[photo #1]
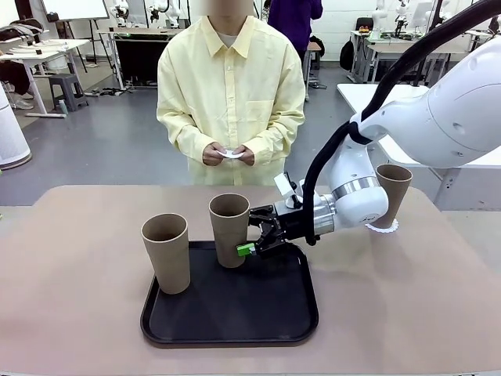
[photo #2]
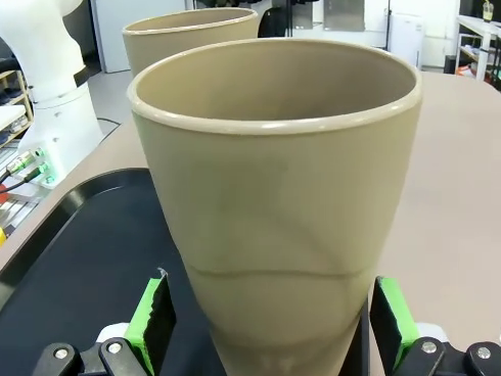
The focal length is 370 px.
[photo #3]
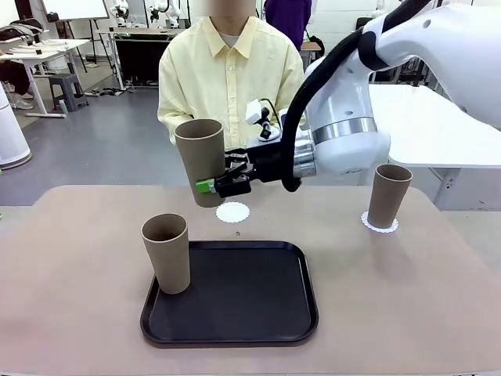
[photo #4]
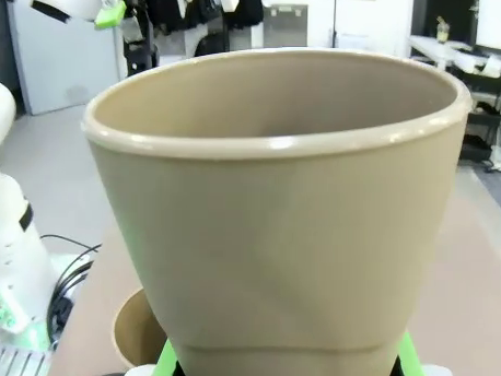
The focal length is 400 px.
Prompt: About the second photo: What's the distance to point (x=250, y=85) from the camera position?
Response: Roughly 143 mm.

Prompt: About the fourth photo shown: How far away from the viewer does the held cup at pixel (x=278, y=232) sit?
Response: Its depth is about 62 mm.

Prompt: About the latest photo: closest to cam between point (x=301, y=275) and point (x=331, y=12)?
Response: Going with point (x=301, y=275).

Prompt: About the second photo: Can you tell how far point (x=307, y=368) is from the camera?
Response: Close to 137 mm.

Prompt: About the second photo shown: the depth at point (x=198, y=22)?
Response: Close to 249 mm.

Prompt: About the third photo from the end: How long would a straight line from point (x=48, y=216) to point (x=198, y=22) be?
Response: Roughly 207 mm.

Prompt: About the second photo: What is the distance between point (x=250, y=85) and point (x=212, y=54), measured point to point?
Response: Around 21 mm, point to point.

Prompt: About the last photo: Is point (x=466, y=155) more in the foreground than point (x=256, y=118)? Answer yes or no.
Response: No.

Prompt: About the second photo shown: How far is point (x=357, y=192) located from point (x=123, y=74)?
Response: About 4256 mm apart.

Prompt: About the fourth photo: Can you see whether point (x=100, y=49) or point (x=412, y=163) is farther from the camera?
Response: I think point (x=100, y=49).

